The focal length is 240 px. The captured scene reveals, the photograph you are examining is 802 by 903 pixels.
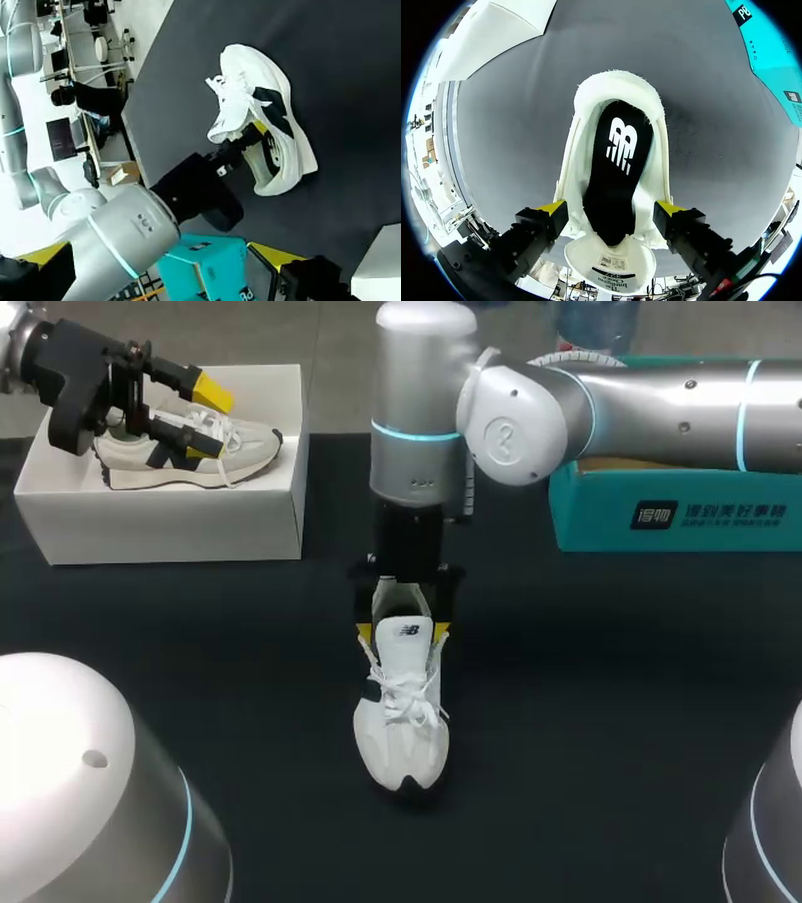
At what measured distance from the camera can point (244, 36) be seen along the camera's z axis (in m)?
0.449

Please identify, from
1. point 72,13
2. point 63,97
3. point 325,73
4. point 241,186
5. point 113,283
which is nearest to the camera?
point 113,283

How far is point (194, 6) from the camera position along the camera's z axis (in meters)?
0.536

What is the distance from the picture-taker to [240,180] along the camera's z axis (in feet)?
1.919

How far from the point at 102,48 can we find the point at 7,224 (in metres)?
2.690

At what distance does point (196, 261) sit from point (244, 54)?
48.3cm

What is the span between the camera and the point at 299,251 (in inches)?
18.15

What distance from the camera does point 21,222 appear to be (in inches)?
98.07

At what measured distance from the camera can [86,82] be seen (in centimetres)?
323.9

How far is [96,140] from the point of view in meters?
2.963

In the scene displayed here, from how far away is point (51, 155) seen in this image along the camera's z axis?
2.932 meters

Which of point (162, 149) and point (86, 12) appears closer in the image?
point (162, 149)

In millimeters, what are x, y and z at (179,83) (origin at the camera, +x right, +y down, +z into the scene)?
(-59, -200, 701)

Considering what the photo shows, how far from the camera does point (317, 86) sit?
358 millimetres

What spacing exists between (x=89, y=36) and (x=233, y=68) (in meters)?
4.382

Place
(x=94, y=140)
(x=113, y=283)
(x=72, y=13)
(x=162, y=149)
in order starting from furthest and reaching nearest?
(x=72, y=13), (x=94, y=140), (x=162, y=149), (x=113, y=283)

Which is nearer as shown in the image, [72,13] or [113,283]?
[113,283]

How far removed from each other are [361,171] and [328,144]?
0.247 feet

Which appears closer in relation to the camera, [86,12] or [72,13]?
[86,12]

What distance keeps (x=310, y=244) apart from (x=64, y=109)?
3662 millimetres

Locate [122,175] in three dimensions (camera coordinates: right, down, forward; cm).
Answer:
(-94.5, 30.0, 280.9)

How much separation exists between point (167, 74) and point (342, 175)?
593 mm

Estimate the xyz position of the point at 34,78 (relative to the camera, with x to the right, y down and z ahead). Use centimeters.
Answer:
(-260.1, -120.5, 306.1)
